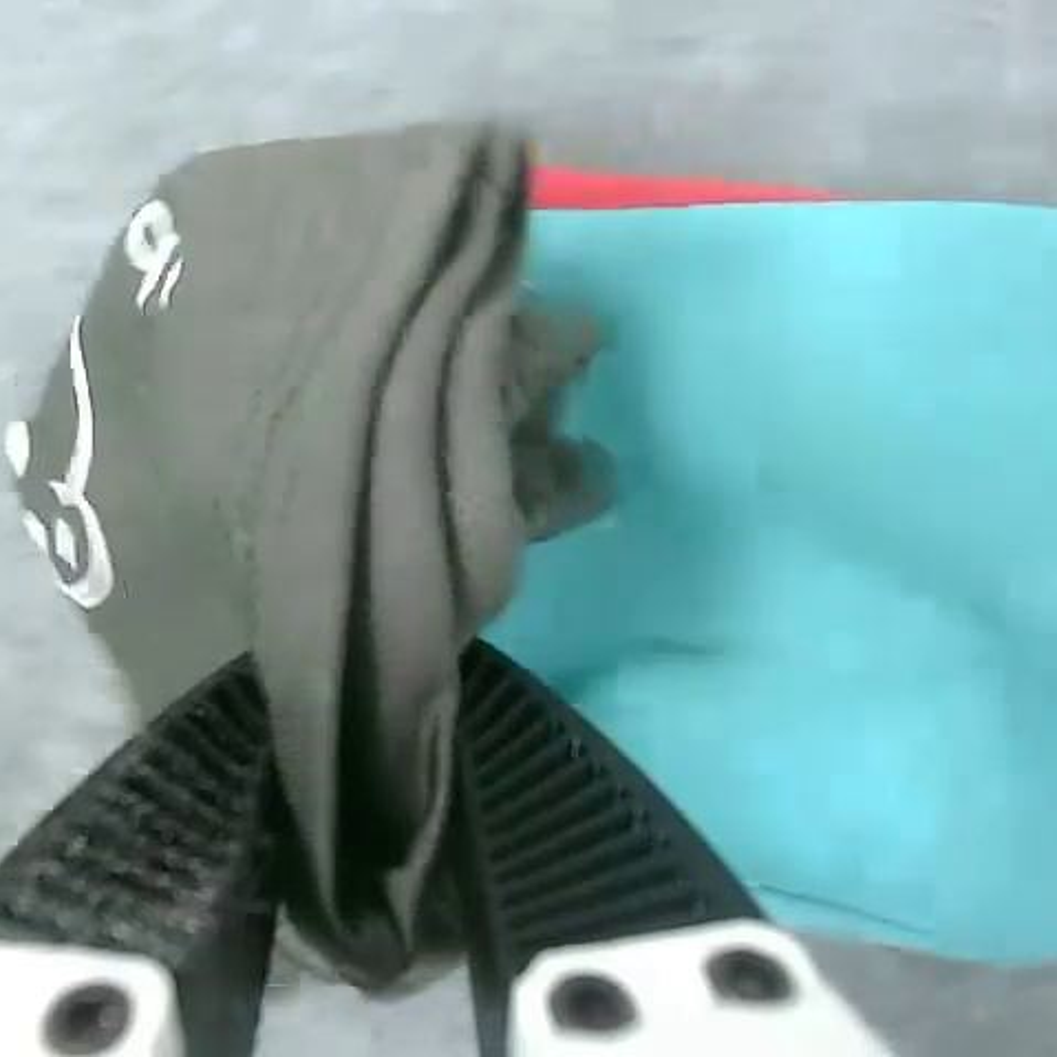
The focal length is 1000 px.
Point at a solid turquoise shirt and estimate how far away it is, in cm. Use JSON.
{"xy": [839, 550], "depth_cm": 20.2}
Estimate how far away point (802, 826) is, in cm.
19.2
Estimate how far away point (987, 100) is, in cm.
25.2
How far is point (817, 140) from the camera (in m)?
0.254
